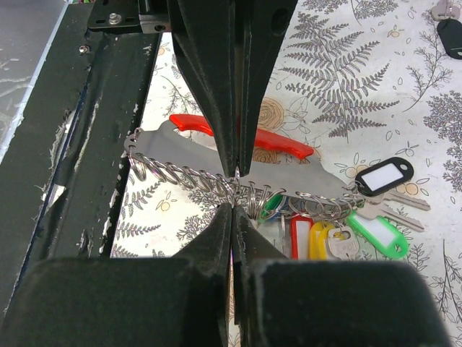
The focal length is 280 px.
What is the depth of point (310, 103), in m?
0.253
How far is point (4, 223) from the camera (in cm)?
23.4
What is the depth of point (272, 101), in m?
0.259
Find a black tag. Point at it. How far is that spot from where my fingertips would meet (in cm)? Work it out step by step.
Where the fingertips would meet: pixel (232, 212), depth ≈ 14.9 cm
Black tag: pixel (384, 176), depth ≈ 21.7 cm
Ahead = object depth - fingertip depth = 21.7 - 14.9 = 6.8 cm
Right of the fingertips ≈ 11.7 cm
Down from the fingertips ≈ -1.9 cm
Straight-line distance = sqrt(ahead^2 + right^2 + down^2) = sqrt(6.8^2 + 11.7^2 + (-1.9)^2) = 13.7 cm
